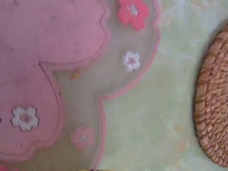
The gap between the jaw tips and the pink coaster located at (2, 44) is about six centimetres.
